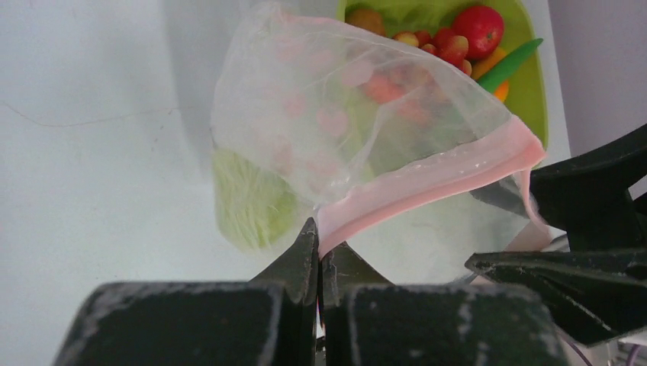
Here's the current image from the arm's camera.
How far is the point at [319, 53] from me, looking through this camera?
Roughly 29 cm from the viewpoint.

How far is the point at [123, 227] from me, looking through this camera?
Roughly 34 cm from the viewpoint.

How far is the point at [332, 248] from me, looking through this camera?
Roughly 11 cm from the viewpoint.

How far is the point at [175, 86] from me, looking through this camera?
Roughly 36 cm from the viewpoint.

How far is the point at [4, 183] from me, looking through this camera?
Roughly 30 cm from the viewpoint.

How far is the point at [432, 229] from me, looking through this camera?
Roughly 51 cm from the viewpoint.

